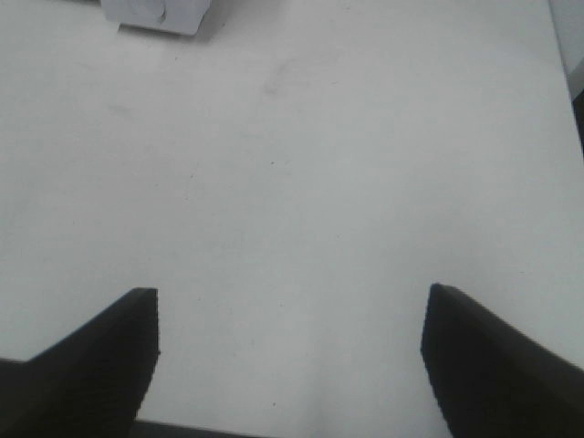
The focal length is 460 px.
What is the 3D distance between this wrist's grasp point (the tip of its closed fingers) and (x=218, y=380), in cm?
22.6

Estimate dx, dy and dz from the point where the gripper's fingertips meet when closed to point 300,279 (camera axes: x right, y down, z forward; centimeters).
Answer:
(0.7, 3.1, 24.2)

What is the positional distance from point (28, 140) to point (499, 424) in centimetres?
42.8

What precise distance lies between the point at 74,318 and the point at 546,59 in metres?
0.546

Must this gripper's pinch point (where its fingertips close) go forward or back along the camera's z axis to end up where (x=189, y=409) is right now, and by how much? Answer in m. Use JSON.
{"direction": "forward", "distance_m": 0.189}

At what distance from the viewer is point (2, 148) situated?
1.304 ft

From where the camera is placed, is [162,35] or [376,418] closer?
[376,418]

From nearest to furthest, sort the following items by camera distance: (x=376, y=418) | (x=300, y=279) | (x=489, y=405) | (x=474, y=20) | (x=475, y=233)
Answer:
(x=489, y=405)
(x=376, y=418)
(x=300, y=279)
(x=475, y=233)
(x=474, y=20)

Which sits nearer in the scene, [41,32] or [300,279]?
[300,279]

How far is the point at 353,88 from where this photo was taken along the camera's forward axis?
47.2 centimetres

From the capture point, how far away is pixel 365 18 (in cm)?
52.7

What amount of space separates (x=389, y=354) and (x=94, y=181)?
0.277 meters

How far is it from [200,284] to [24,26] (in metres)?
0.337

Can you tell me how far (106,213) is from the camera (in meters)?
0.375

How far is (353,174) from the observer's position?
1.371 feet

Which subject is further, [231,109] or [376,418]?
[231,109]

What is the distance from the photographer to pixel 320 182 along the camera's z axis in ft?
1.347

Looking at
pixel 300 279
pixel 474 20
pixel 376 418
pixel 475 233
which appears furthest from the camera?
pixel 474 20

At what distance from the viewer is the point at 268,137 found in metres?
0.430

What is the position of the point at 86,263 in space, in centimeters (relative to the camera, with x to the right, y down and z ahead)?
(-15.8, 4.8, 35.4)

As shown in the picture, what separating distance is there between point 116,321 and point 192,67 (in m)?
0.407

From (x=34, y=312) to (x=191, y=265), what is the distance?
0.375 ft

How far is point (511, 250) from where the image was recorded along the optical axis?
394mm

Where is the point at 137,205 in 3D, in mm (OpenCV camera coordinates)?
(-129, 4, 382)

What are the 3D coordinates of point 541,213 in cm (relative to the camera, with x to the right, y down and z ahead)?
(22.6, 1.0, 41.7)

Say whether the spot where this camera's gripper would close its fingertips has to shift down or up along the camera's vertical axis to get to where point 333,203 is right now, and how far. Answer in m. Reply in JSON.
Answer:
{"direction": "up", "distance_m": 0.030}

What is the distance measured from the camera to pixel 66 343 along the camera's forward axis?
0.288 ft
